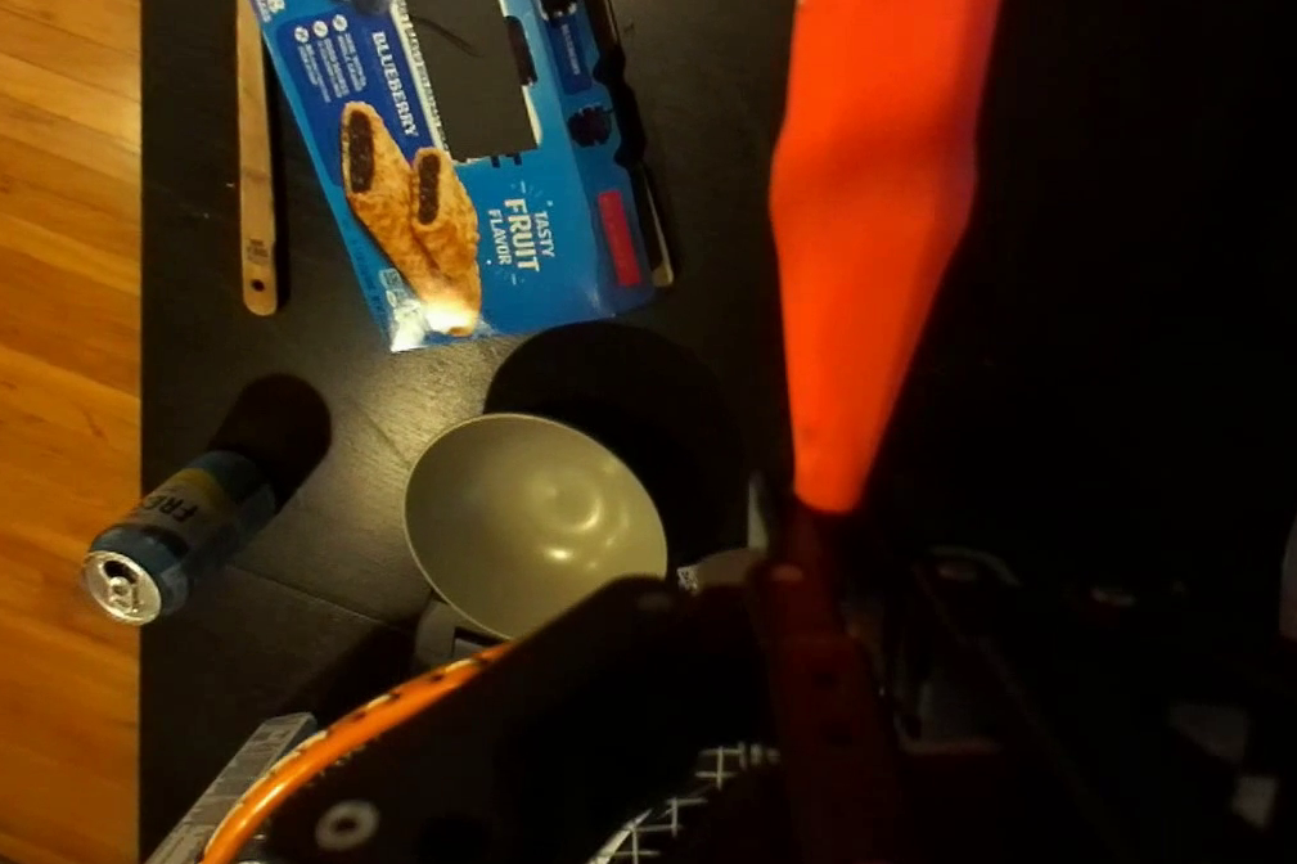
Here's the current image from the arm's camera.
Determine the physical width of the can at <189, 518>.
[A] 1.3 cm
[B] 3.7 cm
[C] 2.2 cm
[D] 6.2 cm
D
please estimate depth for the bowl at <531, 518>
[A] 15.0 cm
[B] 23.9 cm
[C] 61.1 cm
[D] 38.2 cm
C
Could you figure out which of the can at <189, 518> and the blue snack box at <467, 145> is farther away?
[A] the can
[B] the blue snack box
A
